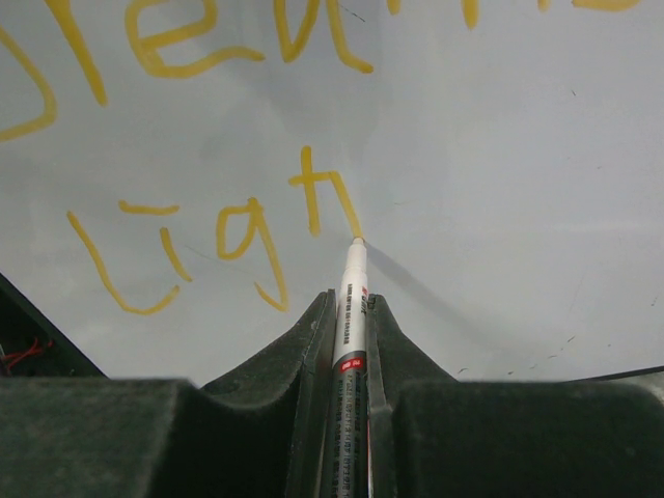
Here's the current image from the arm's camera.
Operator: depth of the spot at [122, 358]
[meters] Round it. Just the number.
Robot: 0.24
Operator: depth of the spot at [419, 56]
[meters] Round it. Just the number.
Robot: 0.14
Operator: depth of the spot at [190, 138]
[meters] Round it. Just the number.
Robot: 0.16
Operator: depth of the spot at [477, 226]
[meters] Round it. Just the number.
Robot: 0.19
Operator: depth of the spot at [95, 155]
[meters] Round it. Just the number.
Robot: 0.17
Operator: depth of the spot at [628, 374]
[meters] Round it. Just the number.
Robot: 0.27
